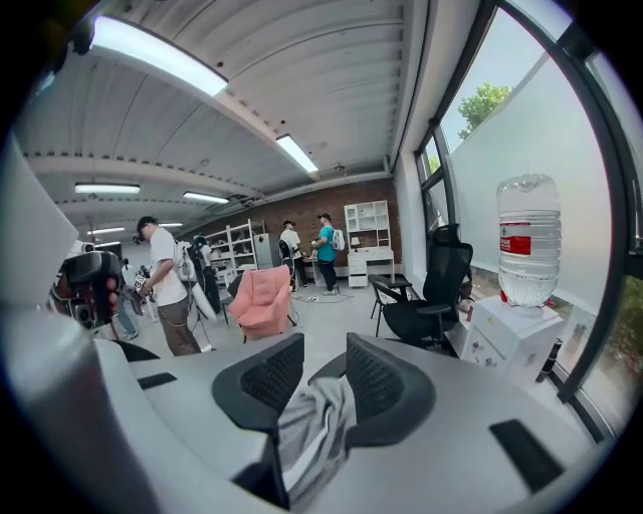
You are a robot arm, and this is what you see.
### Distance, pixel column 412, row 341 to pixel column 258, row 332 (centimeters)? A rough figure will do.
166 cm

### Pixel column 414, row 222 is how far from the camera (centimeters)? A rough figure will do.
266 cm

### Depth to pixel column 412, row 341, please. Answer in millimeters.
1012 mm

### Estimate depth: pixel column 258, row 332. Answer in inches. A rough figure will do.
66 in

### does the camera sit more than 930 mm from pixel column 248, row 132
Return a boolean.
true

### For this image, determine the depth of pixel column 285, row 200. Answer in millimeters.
4546 mm

